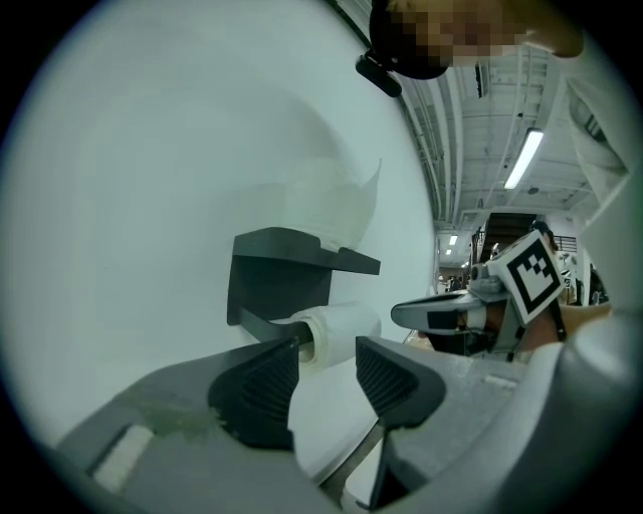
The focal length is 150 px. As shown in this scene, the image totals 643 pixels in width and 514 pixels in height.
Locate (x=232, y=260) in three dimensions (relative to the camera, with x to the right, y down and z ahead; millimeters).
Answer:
(-97, 2, 149)

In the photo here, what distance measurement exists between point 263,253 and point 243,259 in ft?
0.259

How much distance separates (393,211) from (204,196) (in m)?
0.591

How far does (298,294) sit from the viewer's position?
0.219 meters

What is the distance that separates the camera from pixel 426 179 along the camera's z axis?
1734mm

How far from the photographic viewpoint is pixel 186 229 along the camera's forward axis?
11.4 centimetres

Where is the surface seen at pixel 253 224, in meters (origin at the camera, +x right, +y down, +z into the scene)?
(-0.081, -0.040, 0.166)

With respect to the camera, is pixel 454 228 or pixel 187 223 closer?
pixel 187 223

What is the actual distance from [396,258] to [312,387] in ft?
1.750

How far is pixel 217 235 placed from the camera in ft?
0.450

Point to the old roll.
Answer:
(337, 330)

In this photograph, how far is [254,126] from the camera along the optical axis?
0.150m

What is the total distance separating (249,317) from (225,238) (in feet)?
0.280

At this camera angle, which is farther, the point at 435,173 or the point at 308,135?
the point at 435,173

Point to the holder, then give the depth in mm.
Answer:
(276,272), 191 mm

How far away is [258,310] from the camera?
0.562 ft

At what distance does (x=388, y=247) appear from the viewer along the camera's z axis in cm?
50.8

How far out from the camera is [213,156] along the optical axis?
4.83 inches

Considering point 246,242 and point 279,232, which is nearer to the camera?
point 279,232
